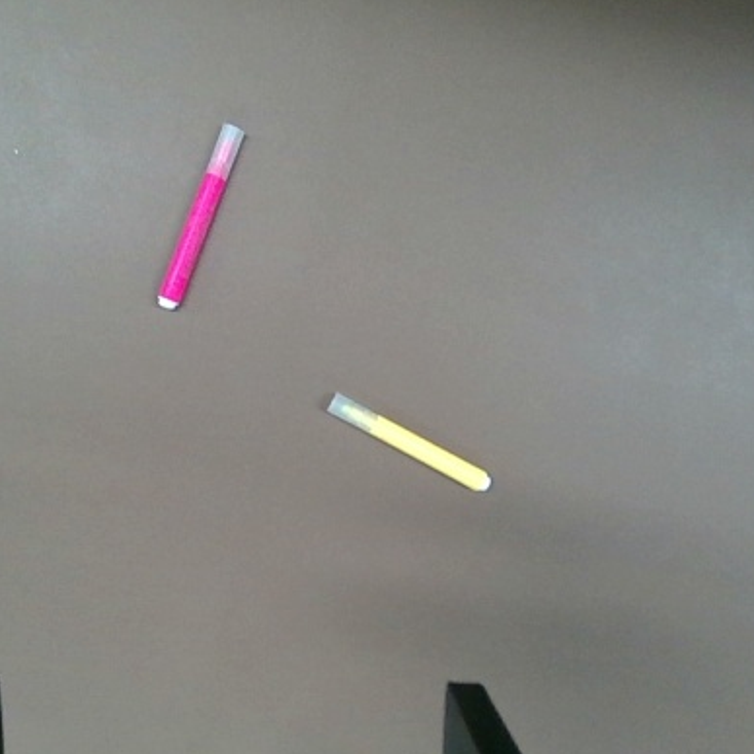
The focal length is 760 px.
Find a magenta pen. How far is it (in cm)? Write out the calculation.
Location: (209, 193)
Endpoints: (165, 308), (235, 126)
Size in pixels = √((235 − 165)² + (308 − 126)²) = 195 px
Real size ≈ 13.6 cm
Distance from the camera = focal length × real size ÷ size in pixels = 760 × 13.6 ÷ 195 = 53.0 cm
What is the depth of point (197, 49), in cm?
52.1
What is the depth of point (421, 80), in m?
0.523
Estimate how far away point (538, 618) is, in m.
0.587
